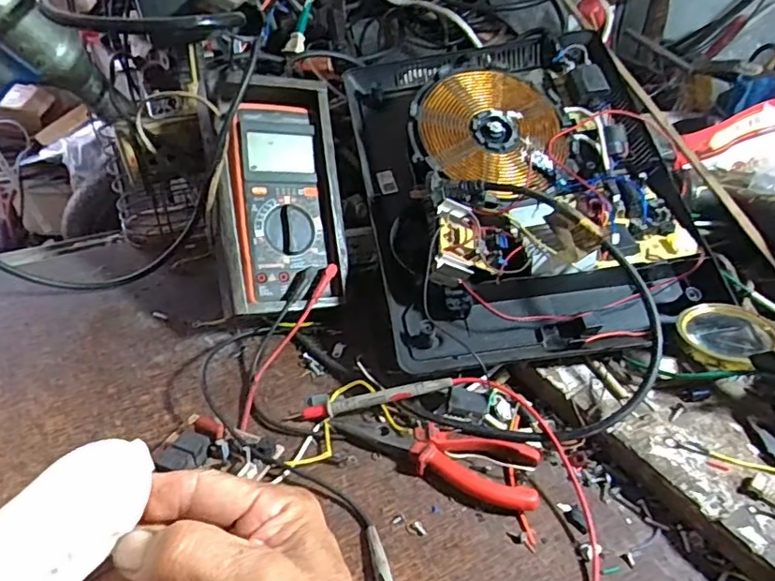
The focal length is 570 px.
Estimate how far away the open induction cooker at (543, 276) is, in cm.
54.7
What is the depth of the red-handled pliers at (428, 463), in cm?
39.9
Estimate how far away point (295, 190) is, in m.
0.488
